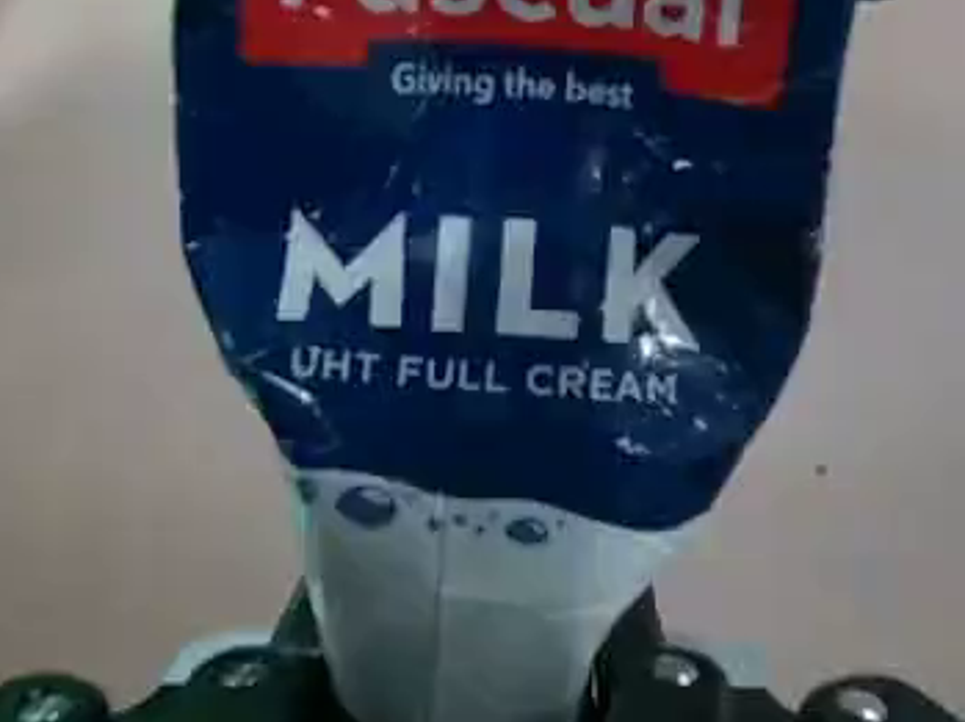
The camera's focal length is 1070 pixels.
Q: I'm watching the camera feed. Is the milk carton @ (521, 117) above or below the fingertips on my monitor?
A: above
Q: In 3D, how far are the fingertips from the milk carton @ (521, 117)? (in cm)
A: 9.3 cm
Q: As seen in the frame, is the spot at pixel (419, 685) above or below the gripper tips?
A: below
